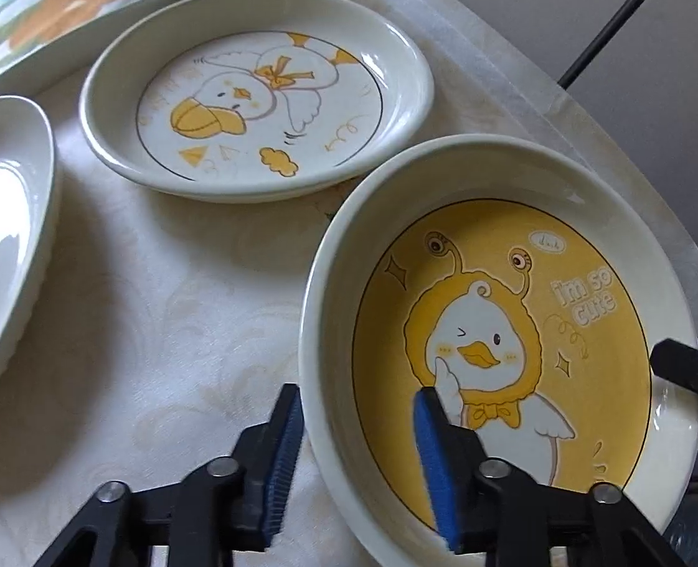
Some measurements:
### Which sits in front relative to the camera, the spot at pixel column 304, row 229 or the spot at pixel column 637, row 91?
The spot at pixel column 304, row 229

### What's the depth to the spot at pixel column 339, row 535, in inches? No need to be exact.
About 5 inches

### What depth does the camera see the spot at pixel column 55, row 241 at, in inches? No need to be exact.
About 6 inches

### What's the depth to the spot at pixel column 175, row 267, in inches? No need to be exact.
About 6 inches

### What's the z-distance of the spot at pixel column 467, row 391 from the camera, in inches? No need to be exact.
About 6 inches

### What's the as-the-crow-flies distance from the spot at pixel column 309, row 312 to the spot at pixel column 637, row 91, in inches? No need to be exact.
About 24 inches

